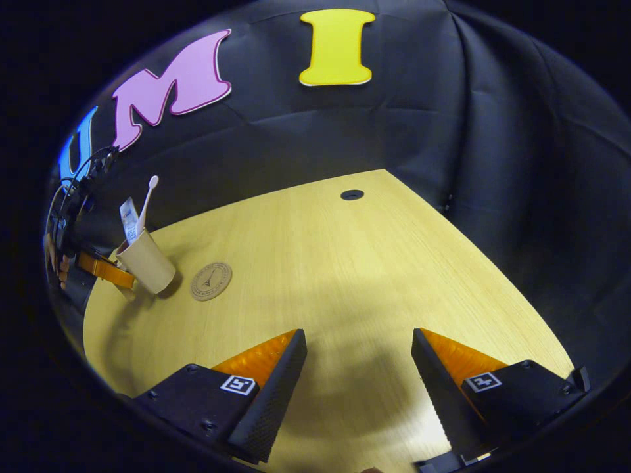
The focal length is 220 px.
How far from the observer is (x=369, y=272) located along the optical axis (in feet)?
0.910

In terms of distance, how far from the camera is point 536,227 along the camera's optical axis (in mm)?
283

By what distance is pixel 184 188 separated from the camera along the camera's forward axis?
49.5cm

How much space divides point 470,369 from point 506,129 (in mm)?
528

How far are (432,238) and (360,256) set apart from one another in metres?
0.123

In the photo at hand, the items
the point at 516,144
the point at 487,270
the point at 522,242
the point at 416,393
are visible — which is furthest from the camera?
the point at 522,242

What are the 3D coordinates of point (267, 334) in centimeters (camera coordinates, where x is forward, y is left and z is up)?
(22.9, 6.4, -13.4)

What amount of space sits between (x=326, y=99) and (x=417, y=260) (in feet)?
1.423

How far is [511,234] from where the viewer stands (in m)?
0.357

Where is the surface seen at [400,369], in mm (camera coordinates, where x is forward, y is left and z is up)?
(157, -77, -151)

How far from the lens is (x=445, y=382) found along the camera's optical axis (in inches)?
2.41

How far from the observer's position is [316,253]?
33.5 cm

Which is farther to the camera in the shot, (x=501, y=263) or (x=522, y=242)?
(x=501, y=263)

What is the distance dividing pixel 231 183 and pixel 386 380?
1.885 ft

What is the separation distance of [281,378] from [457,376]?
8.9cm

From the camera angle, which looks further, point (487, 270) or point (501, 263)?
point (501, 263)

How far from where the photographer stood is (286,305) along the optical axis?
263 millimetres

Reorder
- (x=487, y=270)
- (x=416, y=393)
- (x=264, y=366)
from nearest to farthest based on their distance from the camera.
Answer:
(x=264, y=366) → (x=416, y=393) → (x=487, y=270)

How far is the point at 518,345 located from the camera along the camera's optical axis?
0.384 ft

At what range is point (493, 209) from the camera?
14.88 inches

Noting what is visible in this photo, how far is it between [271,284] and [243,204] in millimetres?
340

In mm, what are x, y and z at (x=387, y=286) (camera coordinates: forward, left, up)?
(250, -90, -72)

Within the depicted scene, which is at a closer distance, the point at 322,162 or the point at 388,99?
the point at 388,99
